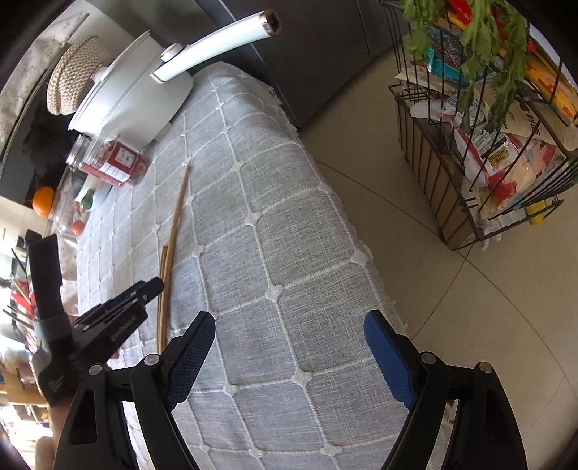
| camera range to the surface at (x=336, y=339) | 5.8 in. |
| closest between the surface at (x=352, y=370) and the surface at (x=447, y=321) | The surface at (x=352, y=370). |
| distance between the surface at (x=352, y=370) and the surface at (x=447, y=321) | 14.9 in. |
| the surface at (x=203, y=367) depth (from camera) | 7.4 in. |
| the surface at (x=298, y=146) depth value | 8.4 in. |
